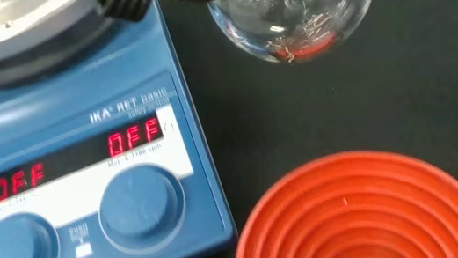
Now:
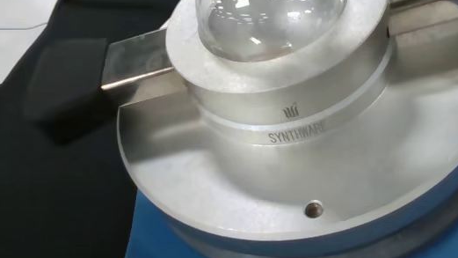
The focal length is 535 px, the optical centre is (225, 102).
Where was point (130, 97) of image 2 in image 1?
out of view
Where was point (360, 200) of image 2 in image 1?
[33, 17]
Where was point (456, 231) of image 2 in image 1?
[105, 44]
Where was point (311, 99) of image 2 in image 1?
out of view
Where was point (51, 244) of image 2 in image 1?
out of view
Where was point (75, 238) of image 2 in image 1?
out of view
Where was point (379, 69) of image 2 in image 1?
out of view
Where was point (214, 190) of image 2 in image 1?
out of view
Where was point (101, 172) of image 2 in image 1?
out of view
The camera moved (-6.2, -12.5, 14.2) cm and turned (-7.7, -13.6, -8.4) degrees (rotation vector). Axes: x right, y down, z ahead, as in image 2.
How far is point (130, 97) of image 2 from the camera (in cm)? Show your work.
In image 1: out of view, so can't triangulate
Estimated depth ≈ 19.7 cm
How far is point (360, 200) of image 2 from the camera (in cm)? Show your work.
In image 1: (33, 17)
Lens distortion: small
Corrected for the turn = (33, 17) rotated by (7.7, 13.6, 8.4) degrees = (182, -70)
Shift in y = -70 - 200 = -270 px
Pixels from centre = -70 - 102 = -172 px
Depth = (focal length · move down - pixels from centre · move ahead) / shift = (535 · (-12.5) - (-172) · 14.2) / (-270) = (-6687.5 - (-2442.4)) / (-270) = -4245.1 / (-270) = 15.7 cm
